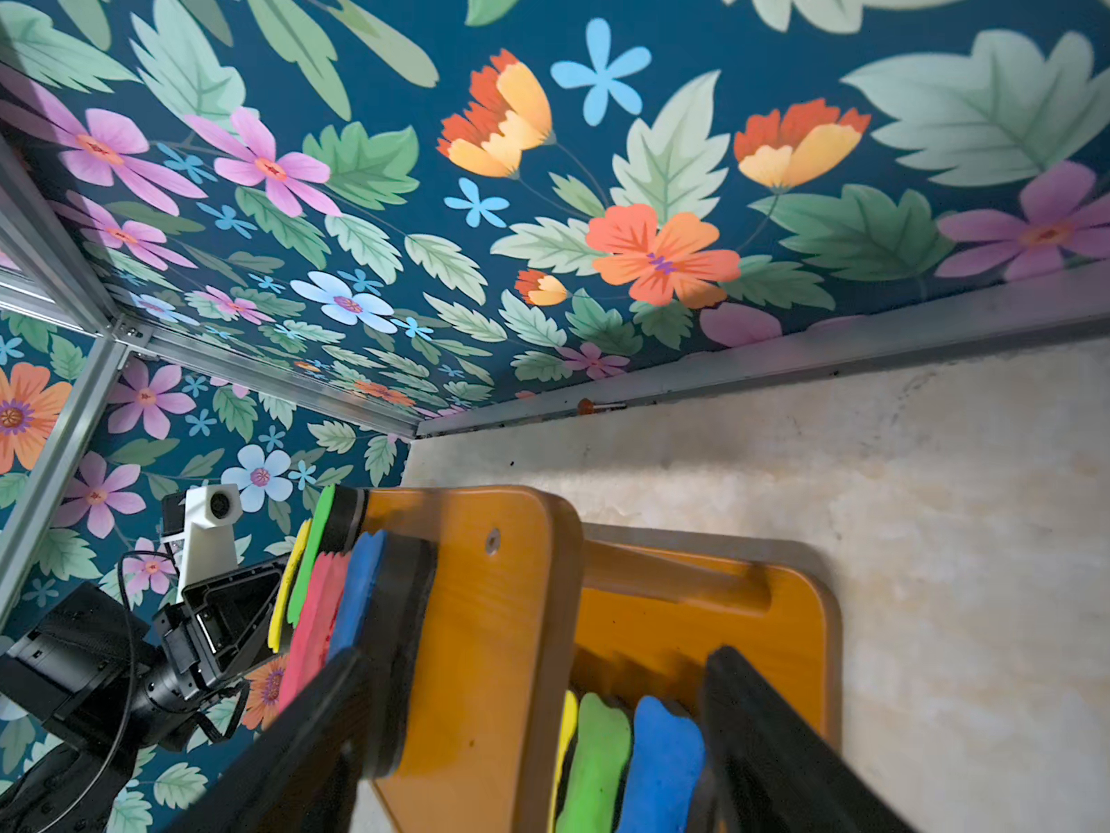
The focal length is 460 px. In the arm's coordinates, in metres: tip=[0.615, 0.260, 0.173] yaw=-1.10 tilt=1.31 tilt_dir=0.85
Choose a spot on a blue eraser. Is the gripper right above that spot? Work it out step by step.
Blue eraser: at (669, 741)
Spot straight below the gripper: (871, 726)
Offset right in the picture ≈ -0.069 m
Offset up in the picture ≈ -0.003 m
Picture right, in the arm's axes = (cos(yaw), sin(yaw)) = (cos(-1.10), sin(-1.10)) = (0.454, -0.891)
Picture up, in the arm's axes = (-sin(yaw), cos(yaw)) = (0.891, 0.454)
Move = offset right * picture right + offset up * picture up = -0.069 * (0.454, -0.891) + (-0.003) * (0.891, 0.454) = (-0.034, 0.060) m
New position = tip + move = (0.615, 0.260) + (-0.034, 0.060) = (0.581, 0.320) m
Distance to move = sqrt((-0.034)^2 + 0.060^2) = 0.069 m
Lined up (within 0.02 m)? 0.069 >= 0.02, so no
